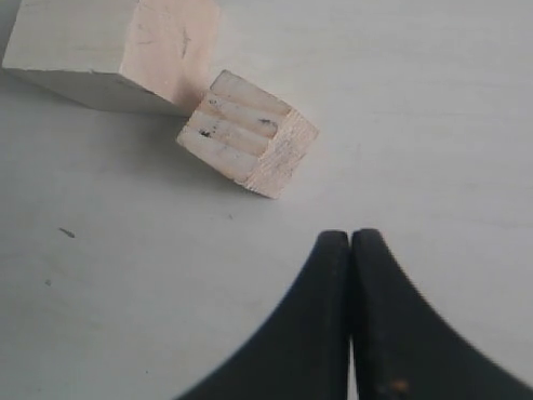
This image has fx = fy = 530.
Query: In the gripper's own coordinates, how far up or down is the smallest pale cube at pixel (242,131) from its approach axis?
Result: down by 3.1 cm
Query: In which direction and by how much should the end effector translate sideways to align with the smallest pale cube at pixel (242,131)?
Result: left by 5.4 cm
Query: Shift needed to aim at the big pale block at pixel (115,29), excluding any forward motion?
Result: left by 12.1 cm, up by 2.0 cm
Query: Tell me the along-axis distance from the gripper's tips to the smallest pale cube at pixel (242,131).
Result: 16.5 cm
